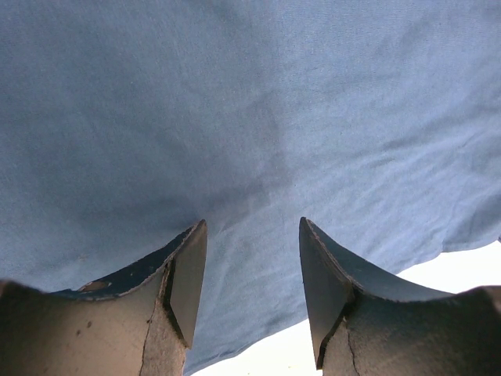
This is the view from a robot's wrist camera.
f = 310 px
Q: distance left right from fingers to the cloth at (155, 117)?
A. left: 0.04 m
B. right: 0.04 m
A: A. left: 0.04 m
Q: What depth would a depth sensor at the camera report for the cloth?
A. 0.03 m
B. 0.27 m
C. 0.06 m
D. 0.13 m
A: D. 0.13 m
